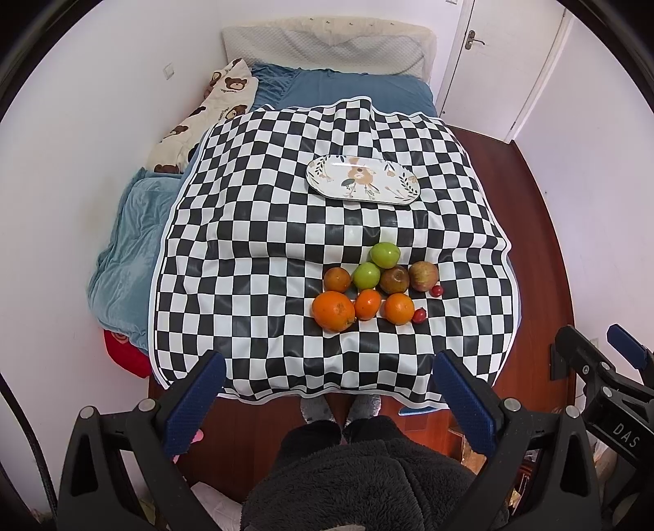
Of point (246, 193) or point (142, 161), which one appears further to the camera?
point (142, 161)

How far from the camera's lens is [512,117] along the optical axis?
4.998ft

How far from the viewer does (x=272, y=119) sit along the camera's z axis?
557 mm

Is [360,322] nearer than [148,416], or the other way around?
[148,416]

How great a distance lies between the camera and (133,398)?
863 mm

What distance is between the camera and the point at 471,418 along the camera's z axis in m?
0.074

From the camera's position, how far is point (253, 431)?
100.1cm

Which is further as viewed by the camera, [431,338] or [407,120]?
[407,120]

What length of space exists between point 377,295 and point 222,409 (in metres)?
1.015

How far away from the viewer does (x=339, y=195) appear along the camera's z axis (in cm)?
53.3

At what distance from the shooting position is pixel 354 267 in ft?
1.752

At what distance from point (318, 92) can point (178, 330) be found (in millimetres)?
1500

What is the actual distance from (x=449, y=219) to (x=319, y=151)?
35.5cm

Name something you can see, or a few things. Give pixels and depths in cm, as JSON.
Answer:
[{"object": "checkered cloth", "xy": [254, 229], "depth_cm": 48.9}]

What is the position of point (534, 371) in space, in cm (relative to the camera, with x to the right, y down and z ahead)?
(127.4, 58.6, 107.6)

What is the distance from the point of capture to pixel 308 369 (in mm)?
455

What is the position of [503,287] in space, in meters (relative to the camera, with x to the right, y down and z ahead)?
(0.412, 0.026, 0.486)

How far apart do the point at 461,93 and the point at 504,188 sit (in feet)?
2.966
